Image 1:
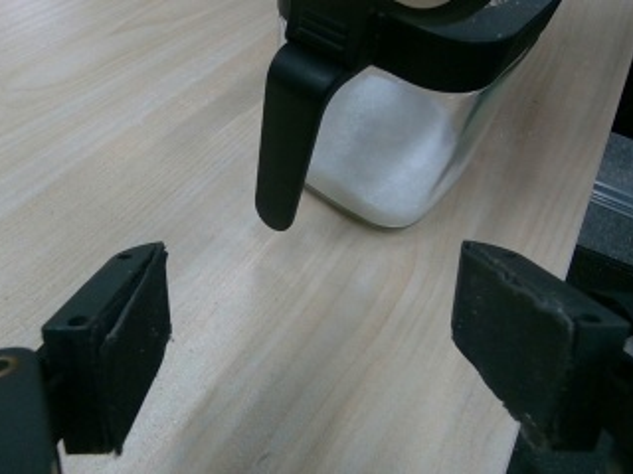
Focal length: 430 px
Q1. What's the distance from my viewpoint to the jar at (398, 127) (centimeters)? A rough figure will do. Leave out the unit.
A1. 21

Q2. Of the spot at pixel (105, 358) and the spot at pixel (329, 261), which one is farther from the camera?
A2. spot at pixel (329, 261)

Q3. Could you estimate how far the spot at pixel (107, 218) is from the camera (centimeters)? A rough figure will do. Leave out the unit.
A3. 16

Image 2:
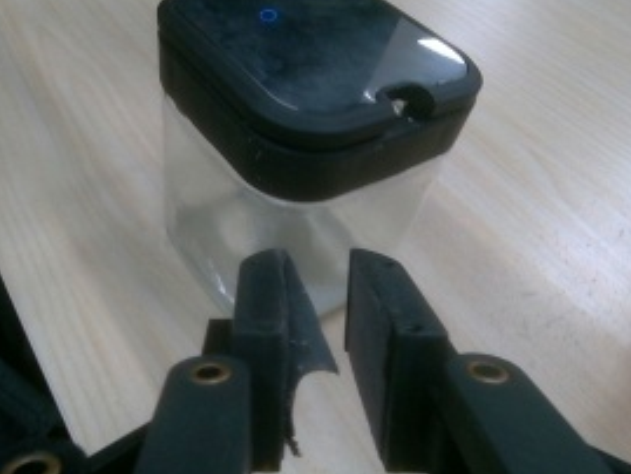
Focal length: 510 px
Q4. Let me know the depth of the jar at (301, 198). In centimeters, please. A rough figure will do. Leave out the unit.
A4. 13

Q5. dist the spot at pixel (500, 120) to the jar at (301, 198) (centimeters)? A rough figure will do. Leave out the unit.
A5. 22

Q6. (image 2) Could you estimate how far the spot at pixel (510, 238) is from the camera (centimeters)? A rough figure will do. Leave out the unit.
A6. 24

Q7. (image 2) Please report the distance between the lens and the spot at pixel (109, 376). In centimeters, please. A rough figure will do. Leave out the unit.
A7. 16

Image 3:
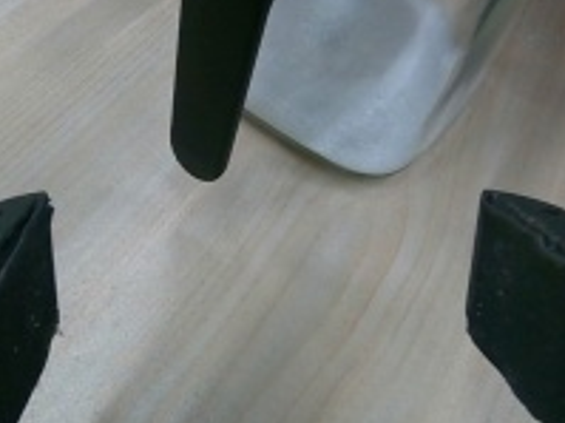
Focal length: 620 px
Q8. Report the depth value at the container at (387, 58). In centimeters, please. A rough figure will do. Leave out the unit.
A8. 17

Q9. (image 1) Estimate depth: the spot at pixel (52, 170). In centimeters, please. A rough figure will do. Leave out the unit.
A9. 17

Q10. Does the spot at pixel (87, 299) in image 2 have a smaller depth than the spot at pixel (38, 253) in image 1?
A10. nope

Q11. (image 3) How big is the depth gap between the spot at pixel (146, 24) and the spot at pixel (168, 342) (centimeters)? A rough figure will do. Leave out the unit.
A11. 6

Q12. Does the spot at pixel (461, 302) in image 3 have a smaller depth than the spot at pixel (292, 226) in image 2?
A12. nope

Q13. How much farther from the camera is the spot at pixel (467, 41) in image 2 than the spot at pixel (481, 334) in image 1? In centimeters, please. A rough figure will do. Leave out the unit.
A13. 28

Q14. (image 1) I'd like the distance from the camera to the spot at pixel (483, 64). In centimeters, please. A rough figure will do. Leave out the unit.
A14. 12

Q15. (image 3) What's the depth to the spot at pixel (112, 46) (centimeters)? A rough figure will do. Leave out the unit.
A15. 19

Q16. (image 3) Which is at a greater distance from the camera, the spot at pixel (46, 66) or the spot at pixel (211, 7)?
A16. spot at pixel (46, 66)

